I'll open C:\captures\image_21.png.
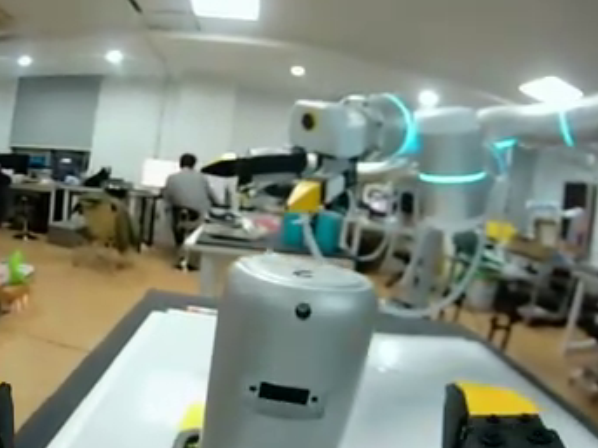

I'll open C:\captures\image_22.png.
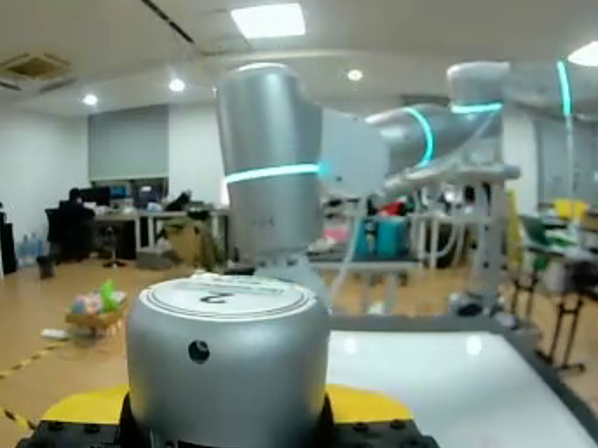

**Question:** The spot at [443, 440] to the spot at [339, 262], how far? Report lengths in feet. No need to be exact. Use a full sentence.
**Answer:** The 3D distance between the spot at [443, 440] and the spot at [339, 262] comes to 4 feet.

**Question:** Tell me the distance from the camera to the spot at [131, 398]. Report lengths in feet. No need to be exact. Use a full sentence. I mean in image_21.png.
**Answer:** The z-distance from the camera to the spot at [131, 398] is 1 foot.

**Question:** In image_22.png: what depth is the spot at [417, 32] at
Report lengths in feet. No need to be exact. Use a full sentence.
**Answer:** The camera sees the spot at [417, 32] at a depth of 11 feet.

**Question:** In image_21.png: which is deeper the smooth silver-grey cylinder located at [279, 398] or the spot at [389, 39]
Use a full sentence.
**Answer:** Of the smooth silver-grey cylinder located at [279, 398] and the spot at [389, 39], the one sitting further away is the spot at [389, 39].

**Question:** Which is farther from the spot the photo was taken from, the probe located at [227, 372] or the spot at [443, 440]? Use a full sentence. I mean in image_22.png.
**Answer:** Out of the probe located at [227, 372] and the spot at [443, 440], the one further from the camera is the spot at [443, 440].

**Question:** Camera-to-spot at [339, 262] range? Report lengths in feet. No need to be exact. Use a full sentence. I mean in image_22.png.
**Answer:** The spot at [339, 262] lies at roughly 5 feet from the camera.

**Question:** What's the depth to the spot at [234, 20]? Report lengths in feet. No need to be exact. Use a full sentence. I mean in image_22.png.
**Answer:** Relative to the camera, the spot at [234, 20] sits at a depth of 10 feet.

